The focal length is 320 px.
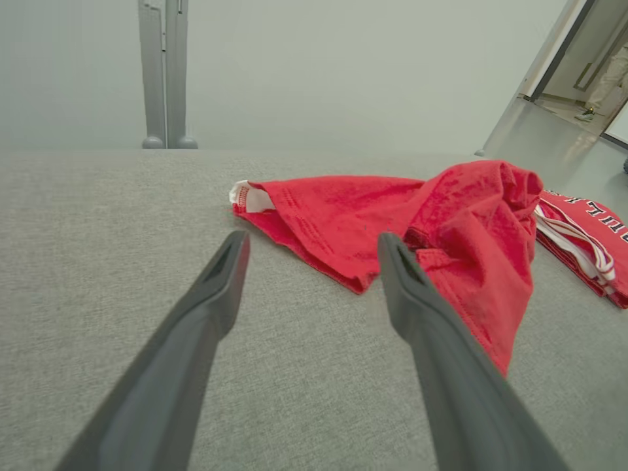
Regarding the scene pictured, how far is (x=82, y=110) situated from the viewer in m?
0.543

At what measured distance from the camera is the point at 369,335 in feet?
0.760

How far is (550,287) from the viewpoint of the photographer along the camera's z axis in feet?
1.113

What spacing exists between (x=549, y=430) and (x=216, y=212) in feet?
1.004

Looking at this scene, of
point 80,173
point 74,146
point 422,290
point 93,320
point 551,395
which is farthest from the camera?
point 74,146

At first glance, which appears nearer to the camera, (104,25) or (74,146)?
(104,25)

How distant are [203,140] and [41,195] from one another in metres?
0.459

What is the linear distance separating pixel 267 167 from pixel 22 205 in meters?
0.237

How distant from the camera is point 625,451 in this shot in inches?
9.21

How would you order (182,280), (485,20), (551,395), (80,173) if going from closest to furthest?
(182,280), (551,395), (80,173), (485,20)

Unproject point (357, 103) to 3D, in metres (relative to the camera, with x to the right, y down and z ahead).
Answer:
(0.108, -0.326, 0.780)

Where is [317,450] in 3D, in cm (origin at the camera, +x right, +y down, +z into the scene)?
(0.2, 11.6, 17.3)

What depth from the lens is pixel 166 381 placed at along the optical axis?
6.1 cm

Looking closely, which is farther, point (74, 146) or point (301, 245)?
point (74, 146)

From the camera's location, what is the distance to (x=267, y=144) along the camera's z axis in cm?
75.1

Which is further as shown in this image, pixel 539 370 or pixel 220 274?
pixel 539 370

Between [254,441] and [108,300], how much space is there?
123mm

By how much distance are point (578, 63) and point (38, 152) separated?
4983mm

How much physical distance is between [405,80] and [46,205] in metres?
0.797

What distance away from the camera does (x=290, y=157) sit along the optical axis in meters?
0.430

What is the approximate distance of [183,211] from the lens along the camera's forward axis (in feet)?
0.919

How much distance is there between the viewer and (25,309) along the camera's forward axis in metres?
0.180

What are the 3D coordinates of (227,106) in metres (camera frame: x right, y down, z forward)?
(-0.181, -0.270, 0.652)
